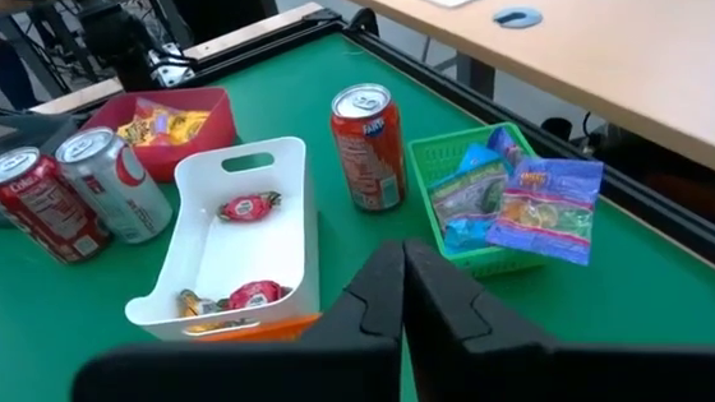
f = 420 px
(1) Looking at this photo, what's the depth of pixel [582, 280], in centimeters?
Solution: 35.4 centimeters from the camera.
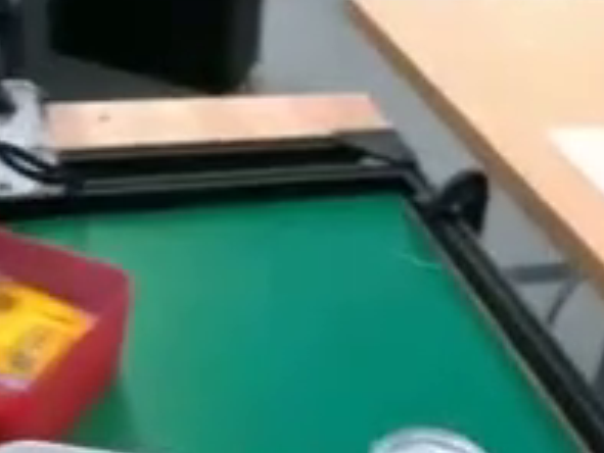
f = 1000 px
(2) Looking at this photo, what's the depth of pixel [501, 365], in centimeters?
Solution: 67.0 centimeters from the camera.
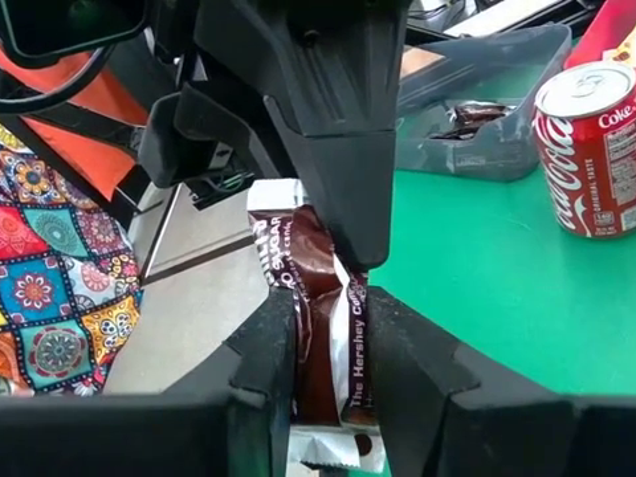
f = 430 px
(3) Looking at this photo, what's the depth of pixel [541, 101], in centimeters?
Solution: 30.2 centimeters from the camera.
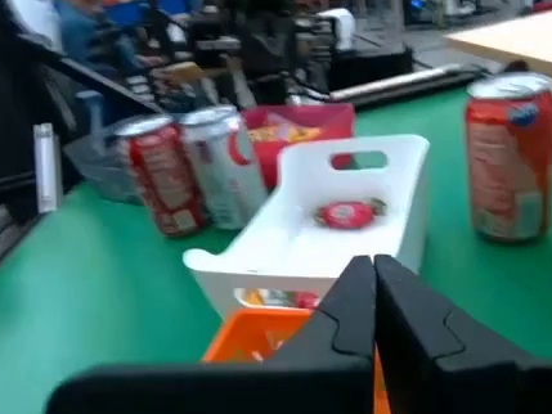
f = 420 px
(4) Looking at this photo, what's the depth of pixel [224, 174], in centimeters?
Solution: 41.8 centimeters from the camera.
